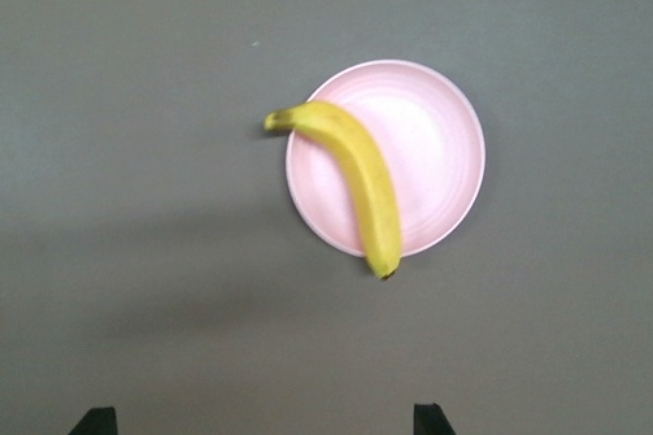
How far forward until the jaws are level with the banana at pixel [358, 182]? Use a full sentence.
For the fingertips to be even with the banana at pixel [358, 182], the arm must advance 0.344 m.
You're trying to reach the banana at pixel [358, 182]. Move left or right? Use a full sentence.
With the gripper as reference, the banana at pixel [358, 182] sits to the right.
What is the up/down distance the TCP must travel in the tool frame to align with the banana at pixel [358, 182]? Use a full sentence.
From the hand camera's perspective, the banana at pixel [358, 182] is offset from the gripper centerline by 0.068 m up.
